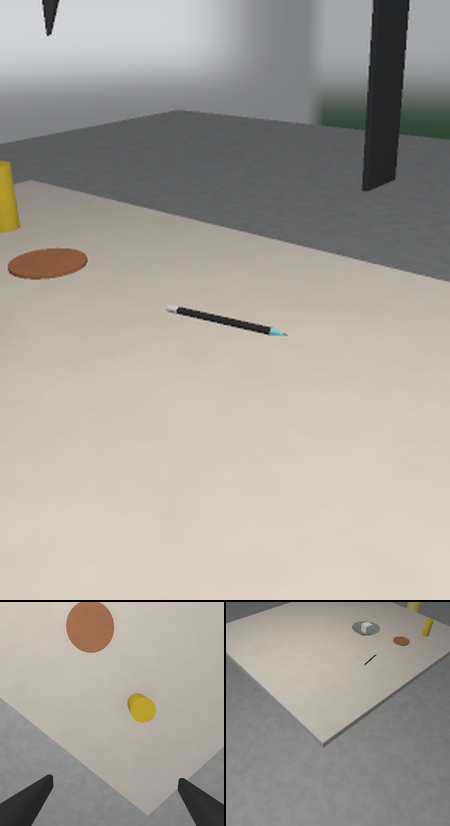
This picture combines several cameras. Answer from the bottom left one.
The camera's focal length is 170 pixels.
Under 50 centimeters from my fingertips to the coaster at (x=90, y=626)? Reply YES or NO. YES
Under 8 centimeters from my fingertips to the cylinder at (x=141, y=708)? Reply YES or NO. NO
